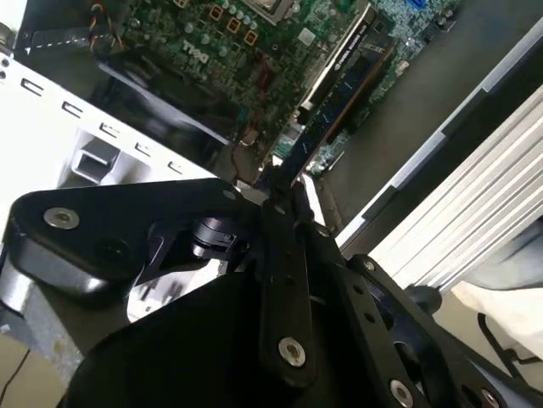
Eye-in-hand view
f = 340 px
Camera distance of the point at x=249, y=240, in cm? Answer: Around 11.0 cm.
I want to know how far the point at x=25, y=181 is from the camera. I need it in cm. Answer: 40.2 cm.
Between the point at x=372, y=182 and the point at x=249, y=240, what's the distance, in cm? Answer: The distance is about 19.1 cm.
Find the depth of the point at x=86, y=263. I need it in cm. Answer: It's about 6.5 cm away.
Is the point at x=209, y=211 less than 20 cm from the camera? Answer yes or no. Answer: yes
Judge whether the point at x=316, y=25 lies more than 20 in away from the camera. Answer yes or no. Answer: no
